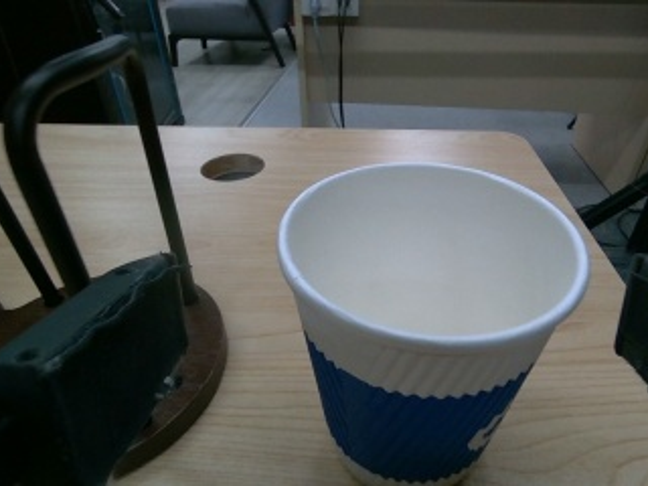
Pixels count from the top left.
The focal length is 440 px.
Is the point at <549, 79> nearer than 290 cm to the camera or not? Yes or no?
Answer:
Yes.
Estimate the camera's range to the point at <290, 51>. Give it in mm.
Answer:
3411 mm.
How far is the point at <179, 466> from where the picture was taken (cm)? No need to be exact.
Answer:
16 cm.
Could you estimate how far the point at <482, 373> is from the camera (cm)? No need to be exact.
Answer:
9 cm.
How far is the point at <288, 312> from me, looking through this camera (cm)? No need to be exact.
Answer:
22 cm.
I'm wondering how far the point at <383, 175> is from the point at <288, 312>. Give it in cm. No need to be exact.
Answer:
10 cm.
